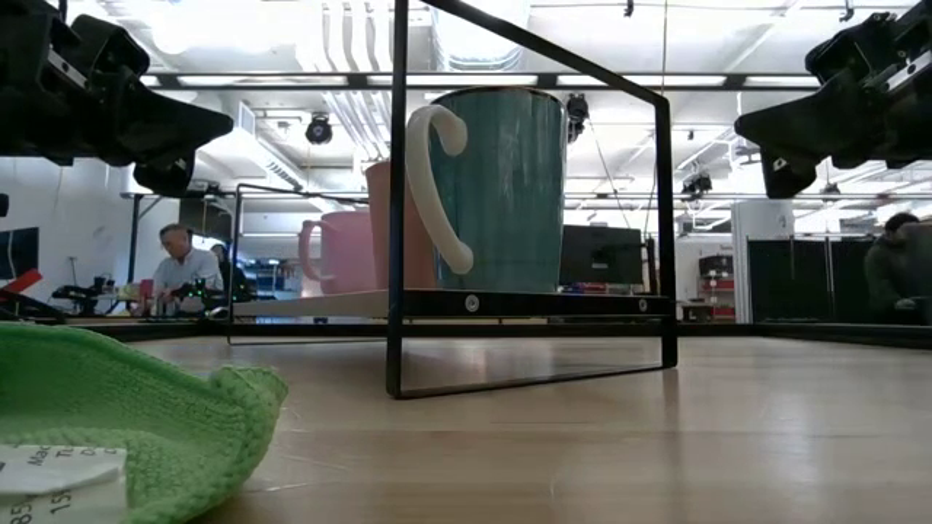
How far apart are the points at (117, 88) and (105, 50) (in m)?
0.055
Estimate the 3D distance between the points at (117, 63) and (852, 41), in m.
0.595
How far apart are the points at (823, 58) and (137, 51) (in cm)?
58.8
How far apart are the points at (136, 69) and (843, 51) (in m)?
0.595
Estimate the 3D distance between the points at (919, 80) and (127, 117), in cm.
56.6
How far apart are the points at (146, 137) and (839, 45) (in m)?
0.558
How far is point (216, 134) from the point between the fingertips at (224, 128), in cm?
0.9
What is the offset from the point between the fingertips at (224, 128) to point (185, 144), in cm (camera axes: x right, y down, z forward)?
-3.1, 1.4, -0.2
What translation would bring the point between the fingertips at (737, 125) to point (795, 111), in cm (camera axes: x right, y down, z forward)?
3.8, -0.7, -1.4
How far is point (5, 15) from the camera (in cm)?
36.6
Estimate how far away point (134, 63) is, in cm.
40.6
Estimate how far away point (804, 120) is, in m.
0.372
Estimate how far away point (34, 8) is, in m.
0.382
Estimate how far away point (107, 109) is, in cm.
34.7
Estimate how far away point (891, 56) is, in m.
0.367
